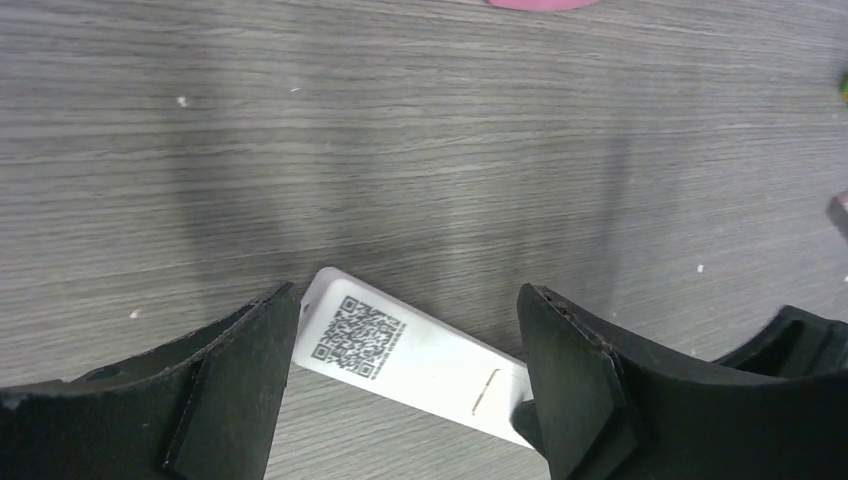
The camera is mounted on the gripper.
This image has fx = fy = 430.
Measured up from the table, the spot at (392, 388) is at 0.021 metres.
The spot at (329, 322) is 0.021 metres above the table.
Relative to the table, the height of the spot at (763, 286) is 0.000 metres.
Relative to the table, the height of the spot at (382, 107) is 0.000 metres.
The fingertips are 0.036 metres off the table.
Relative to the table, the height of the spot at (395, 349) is 0.021 metres.
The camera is 0.165 metres above the table.
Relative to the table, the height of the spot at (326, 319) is 0.021 metres.
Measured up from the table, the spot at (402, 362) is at 0.021 metres.
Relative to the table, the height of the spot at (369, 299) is 0.021 metres.
